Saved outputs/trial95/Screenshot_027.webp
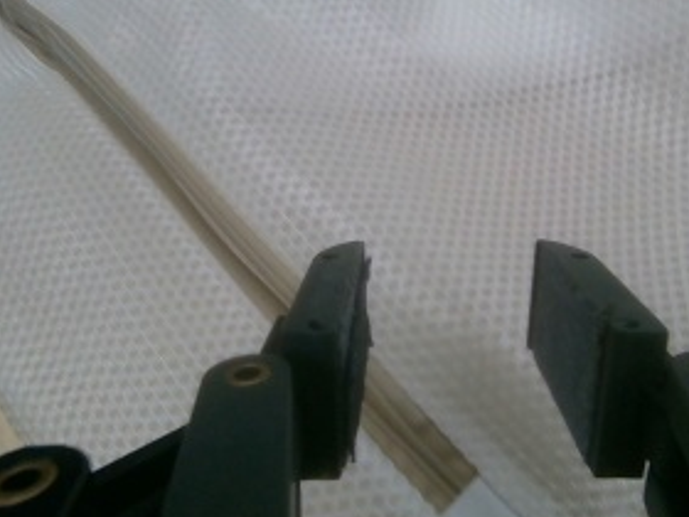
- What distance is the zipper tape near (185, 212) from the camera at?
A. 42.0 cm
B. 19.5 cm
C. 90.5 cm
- B
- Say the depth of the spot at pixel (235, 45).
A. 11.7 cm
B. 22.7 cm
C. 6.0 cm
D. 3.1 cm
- B
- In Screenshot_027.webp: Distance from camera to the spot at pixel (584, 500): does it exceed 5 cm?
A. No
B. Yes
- B
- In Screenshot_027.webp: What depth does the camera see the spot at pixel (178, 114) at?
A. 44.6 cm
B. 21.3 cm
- B
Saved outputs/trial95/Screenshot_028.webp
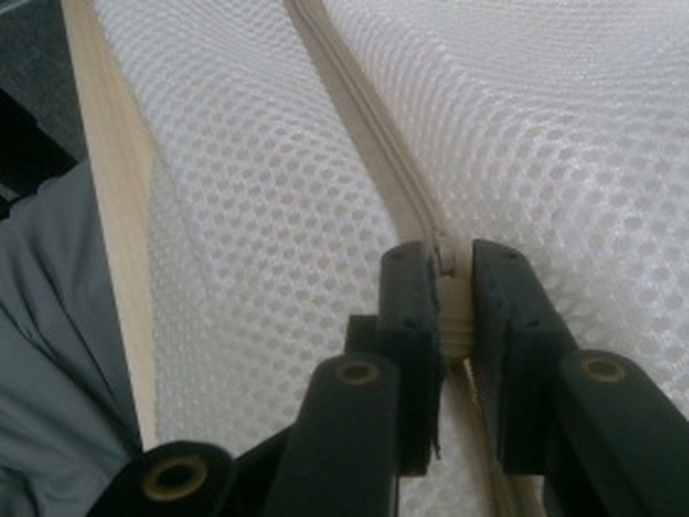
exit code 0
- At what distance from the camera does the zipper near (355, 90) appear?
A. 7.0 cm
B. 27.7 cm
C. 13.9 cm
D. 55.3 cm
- C
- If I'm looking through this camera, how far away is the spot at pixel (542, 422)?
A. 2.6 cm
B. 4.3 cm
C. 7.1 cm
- C
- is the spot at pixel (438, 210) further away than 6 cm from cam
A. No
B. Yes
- B
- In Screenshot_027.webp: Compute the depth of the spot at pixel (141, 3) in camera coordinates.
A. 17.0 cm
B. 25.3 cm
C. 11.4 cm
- B
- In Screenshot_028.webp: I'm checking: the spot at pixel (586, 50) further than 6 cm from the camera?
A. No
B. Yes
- B
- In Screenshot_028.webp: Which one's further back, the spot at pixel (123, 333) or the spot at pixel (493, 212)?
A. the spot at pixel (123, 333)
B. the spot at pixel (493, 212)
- A
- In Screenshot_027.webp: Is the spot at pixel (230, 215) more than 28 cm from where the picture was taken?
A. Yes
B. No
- B
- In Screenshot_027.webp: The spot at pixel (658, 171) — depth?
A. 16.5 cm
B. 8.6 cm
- A
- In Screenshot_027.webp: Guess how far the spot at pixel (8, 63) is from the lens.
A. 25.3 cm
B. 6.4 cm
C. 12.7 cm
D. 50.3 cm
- A
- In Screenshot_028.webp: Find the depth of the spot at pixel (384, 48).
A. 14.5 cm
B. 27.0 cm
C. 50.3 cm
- A
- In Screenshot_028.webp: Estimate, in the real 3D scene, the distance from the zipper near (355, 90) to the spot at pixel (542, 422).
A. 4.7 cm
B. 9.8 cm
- B
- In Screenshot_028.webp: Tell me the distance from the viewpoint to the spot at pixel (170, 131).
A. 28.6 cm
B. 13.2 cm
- B
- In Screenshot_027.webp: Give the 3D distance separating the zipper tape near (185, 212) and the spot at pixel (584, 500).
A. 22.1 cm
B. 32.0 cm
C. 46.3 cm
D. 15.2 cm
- D
